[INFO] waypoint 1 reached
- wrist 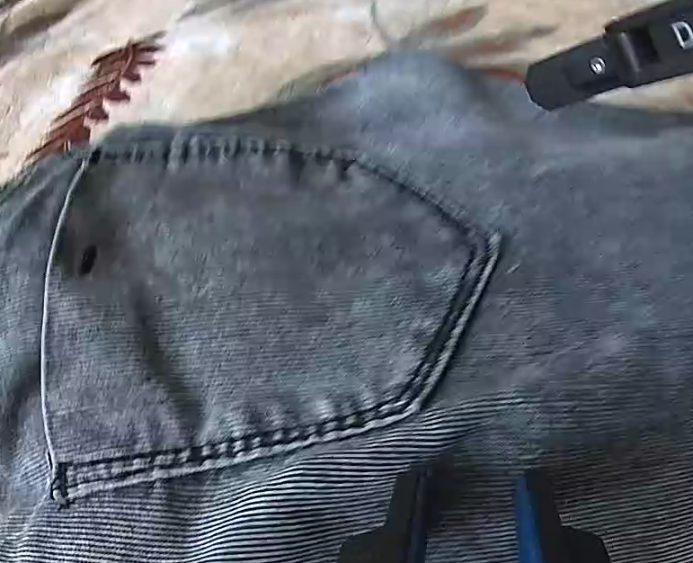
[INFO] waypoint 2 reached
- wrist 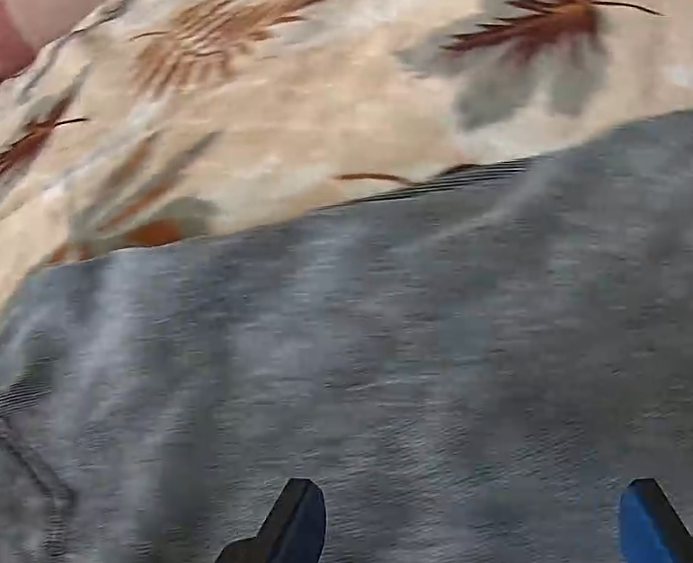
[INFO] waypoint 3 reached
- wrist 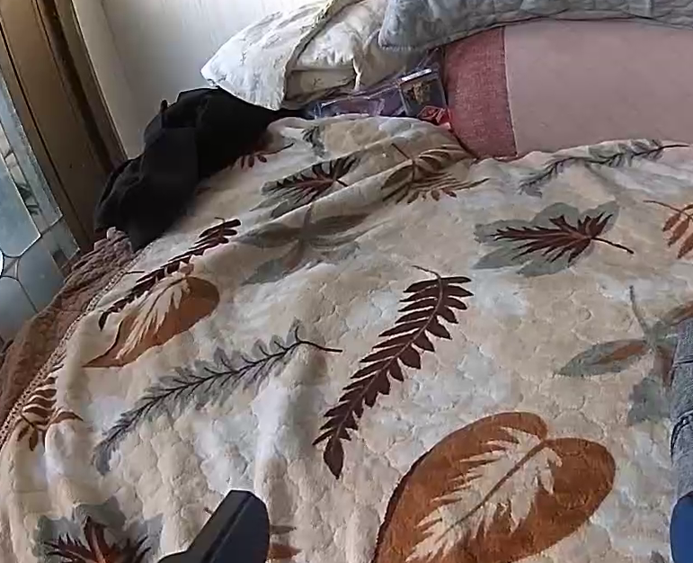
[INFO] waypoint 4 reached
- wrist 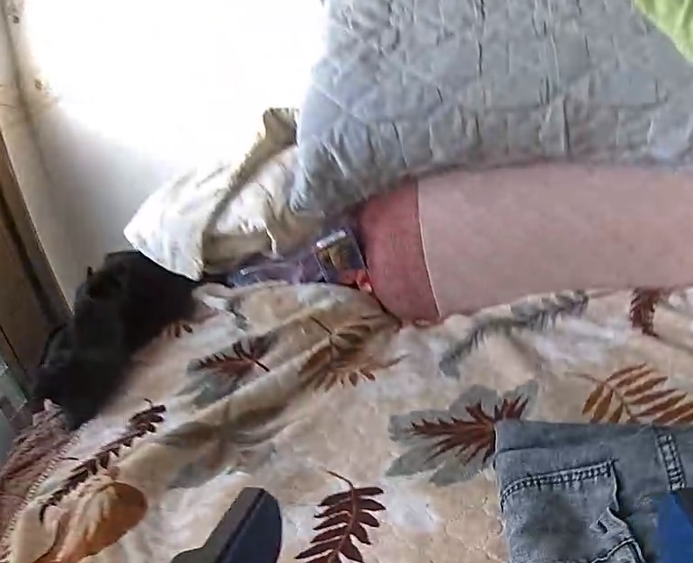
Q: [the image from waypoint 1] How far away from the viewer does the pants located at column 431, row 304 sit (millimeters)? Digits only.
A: 154
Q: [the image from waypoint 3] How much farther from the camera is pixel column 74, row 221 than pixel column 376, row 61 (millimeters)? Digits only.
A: 417
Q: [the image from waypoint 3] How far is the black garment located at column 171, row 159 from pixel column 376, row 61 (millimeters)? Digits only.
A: 330
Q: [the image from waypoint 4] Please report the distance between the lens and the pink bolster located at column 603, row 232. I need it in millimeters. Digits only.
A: 642
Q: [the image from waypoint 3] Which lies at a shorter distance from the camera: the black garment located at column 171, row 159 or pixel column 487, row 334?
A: pixel column 487, row 334
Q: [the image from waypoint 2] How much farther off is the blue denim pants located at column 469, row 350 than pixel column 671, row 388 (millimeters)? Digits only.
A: 26
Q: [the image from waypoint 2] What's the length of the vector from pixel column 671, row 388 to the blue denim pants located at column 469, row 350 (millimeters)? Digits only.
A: 61
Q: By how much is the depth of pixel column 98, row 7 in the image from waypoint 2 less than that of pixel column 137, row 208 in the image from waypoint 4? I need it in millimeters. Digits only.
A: 643
